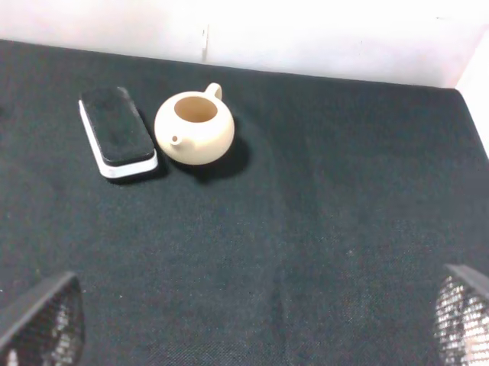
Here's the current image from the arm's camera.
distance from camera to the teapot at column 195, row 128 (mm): 466
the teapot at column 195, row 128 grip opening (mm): 85
